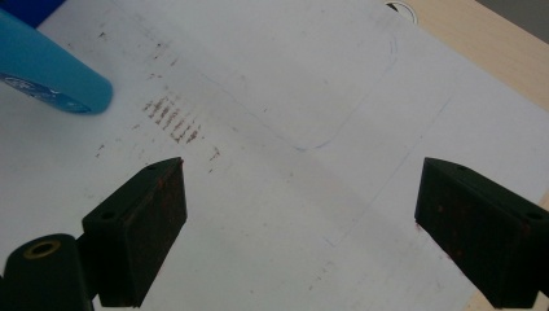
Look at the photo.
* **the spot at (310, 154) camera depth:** 292 millimeters
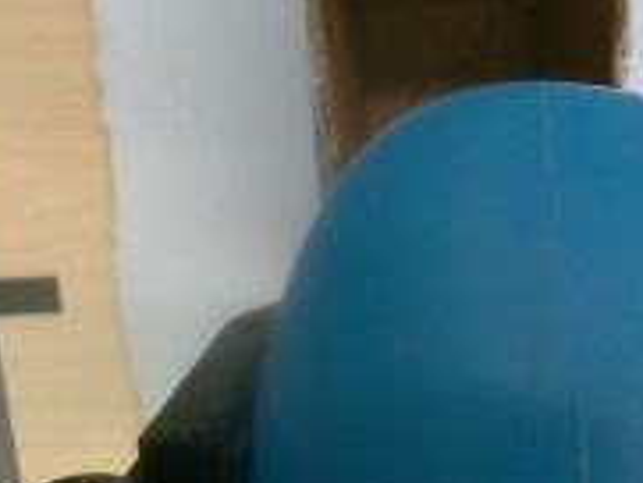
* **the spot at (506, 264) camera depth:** 71 millimeters
